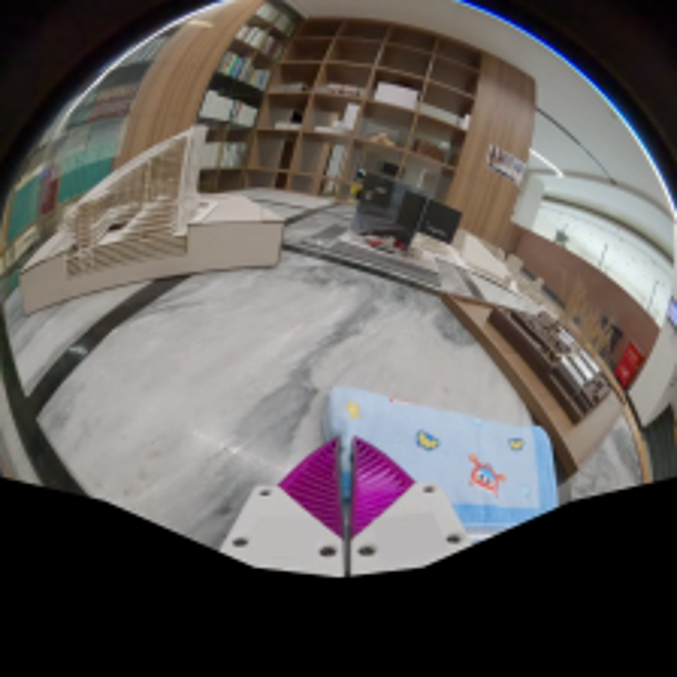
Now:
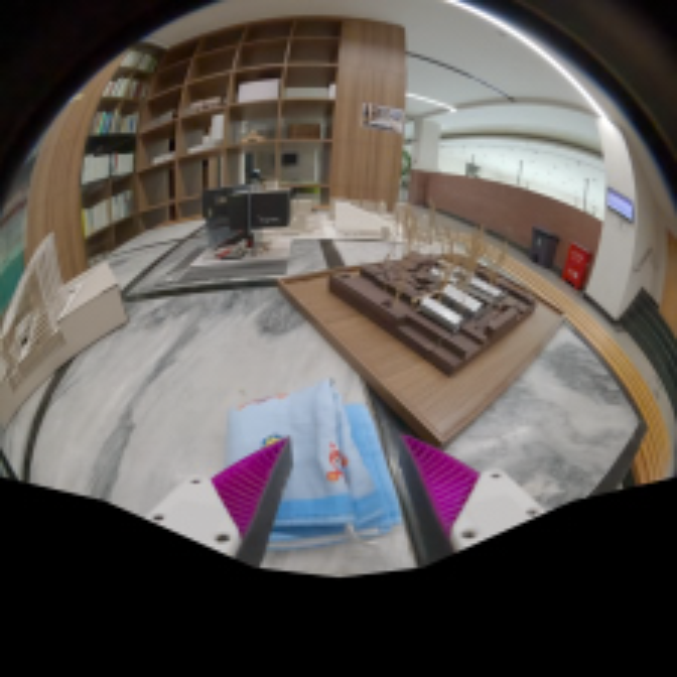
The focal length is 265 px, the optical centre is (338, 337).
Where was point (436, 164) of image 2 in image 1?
[532, 223]
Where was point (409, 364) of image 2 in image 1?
[553, 407]
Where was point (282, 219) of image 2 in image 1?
[448, 235]
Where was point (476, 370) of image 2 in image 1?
[585, 425]
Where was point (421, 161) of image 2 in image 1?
[519, 215]
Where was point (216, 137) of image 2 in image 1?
[346, 125]
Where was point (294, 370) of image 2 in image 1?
[483, 384]
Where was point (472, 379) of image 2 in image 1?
[583, 432]
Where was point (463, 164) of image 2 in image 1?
[554, 230]
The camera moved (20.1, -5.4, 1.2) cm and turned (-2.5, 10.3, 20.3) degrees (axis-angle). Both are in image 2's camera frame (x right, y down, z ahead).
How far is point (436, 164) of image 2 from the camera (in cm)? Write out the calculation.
Match in image 1: (532, 223)
Lens distortion: too large to triangulate
Depth ≈ 551.8 cm
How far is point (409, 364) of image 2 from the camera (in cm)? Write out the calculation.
Match in image 1: (553, 407)
Lens distortion: too large to triangulate
Depth ≈ 34.9 cm
